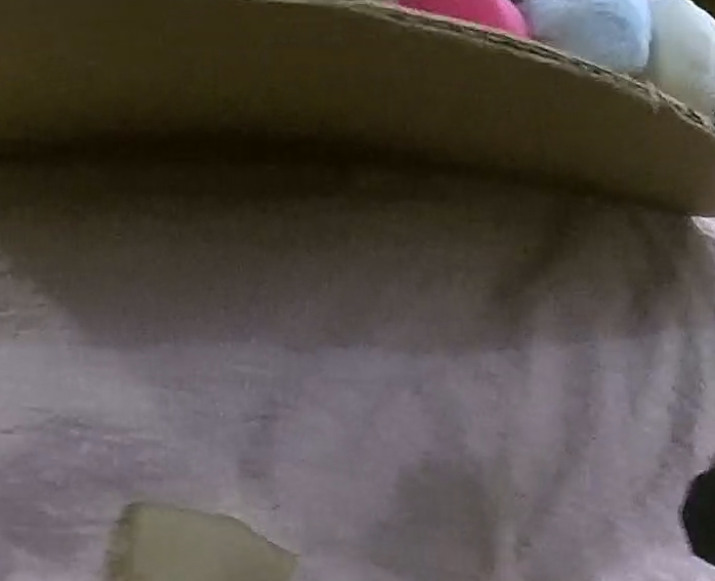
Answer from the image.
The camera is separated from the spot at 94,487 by 11 centimeters.
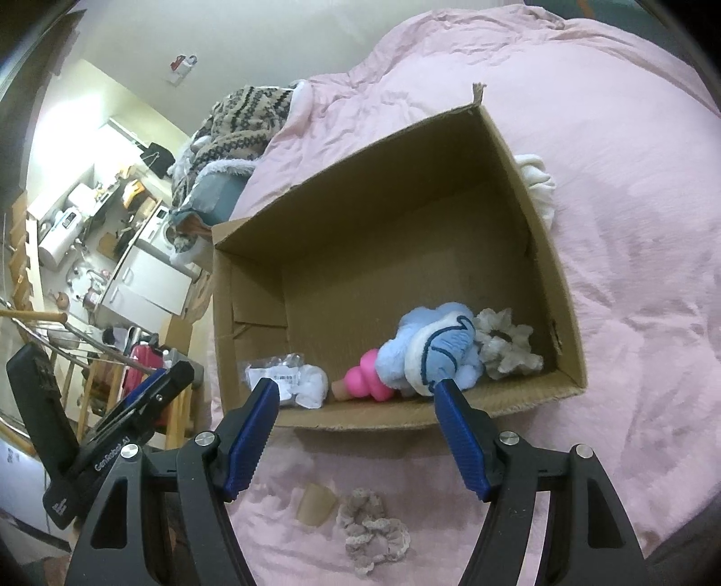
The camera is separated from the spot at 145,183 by 216 centimeters.
